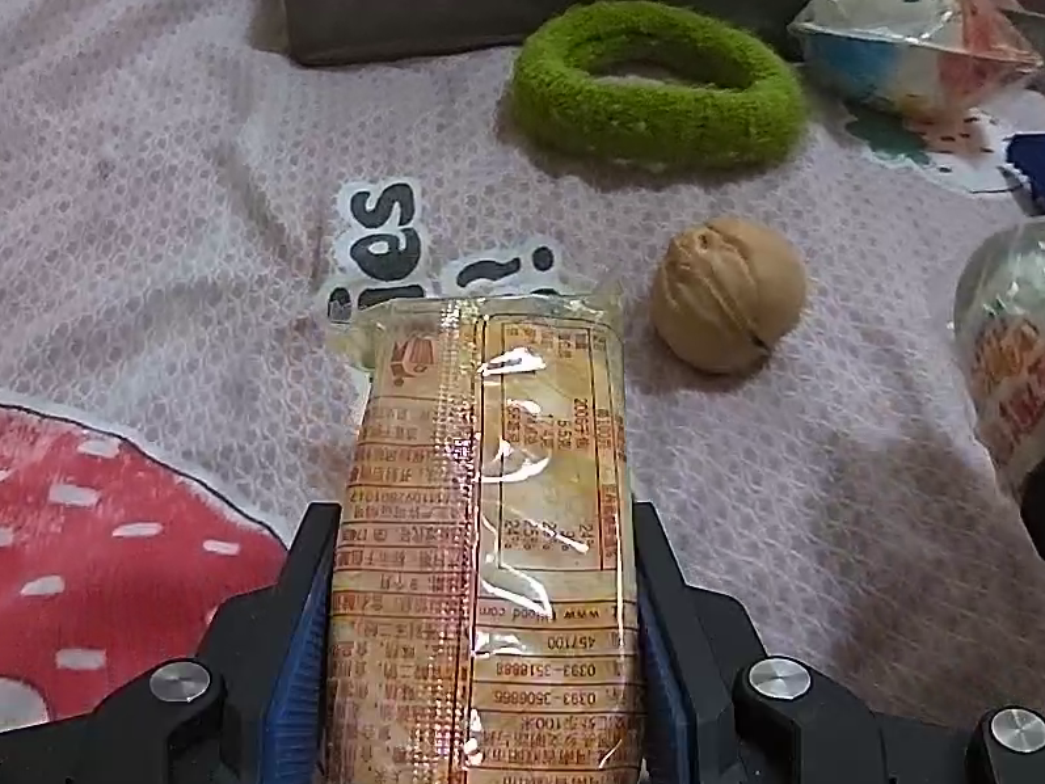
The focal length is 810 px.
Suppose a pointer is wrongly resting on the long orange snack packet at [487, 598] instead of the walnut. To fix it, should it slide left or right in the picture?
a: left
b: right
Answer: b
Suppose a depth sensor's output is colored so far things are bright and near things are dark. Which of the walnut or the long orange snack packet at [487, 598] shows up brighter?
a: the long orange snack packet
b: the walnut
Answer: b
To help someone find the long orange snack packet at [487, 598], should I tell them to look left of the walnut in the image?
a: yes
b: no
Answer: a
If the camera focused exactly on the walnut, would the long orange snack packet at [487, 598] be blurred because it lies behind the focus or in front of the focus?
a: behind the focus
b: in front of the focus
Answer: b
